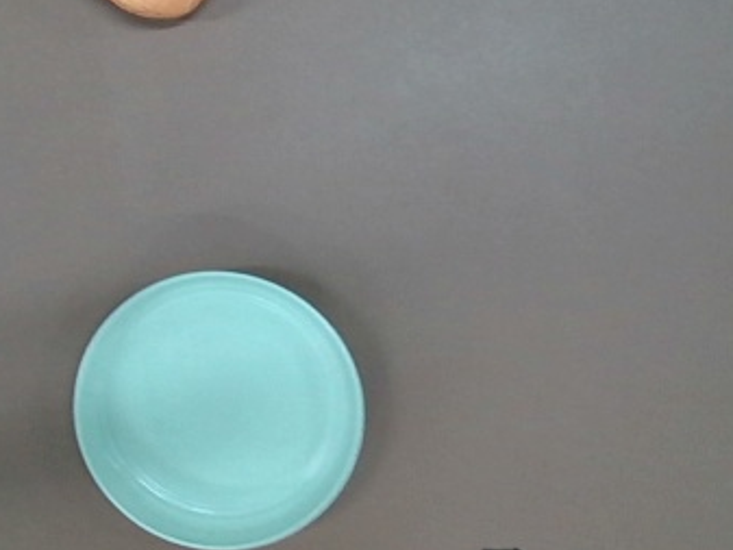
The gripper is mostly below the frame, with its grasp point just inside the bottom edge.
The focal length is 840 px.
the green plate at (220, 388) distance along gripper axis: 0.428m
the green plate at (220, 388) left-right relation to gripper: left
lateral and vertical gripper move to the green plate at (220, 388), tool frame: left 0.045m; down 0.094m
